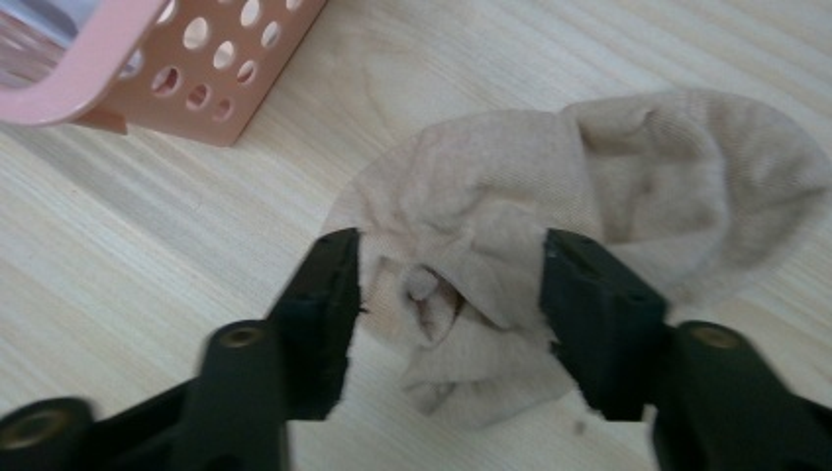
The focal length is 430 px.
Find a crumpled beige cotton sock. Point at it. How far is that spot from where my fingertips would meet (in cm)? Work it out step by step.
Where the fingertips would meet: at (449, 260), depth: about 11.2 cm
Crumpled beige cotton sock: at (577, 214), depth: about 14.5 cm
Ahead = object depth - fingertip depth = 14.5 - 11.2 = 3.3 cm
Right of the fingertips: about 4.6 cm
Down from the fingertips: about -1.3 cm
Distance = sqrt(ahead^2 + right^2 + down^2) = sqrt(3.3^2 + 4.6^2 + (-1.3)^2) = 5.8 cm
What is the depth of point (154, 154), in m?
0.171
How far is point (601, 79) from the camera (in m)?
0.157
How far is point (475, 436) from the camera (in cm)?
16.4
